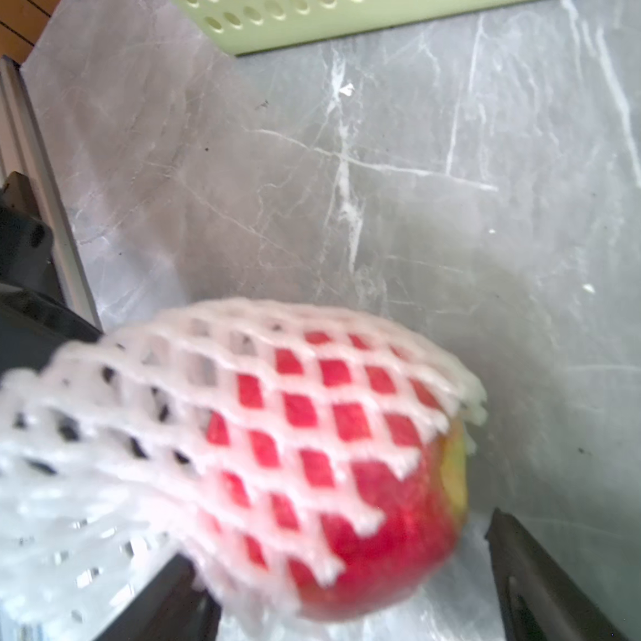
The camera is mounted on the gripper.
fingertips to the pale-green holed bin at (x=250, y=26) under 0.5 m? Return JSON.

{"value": true}

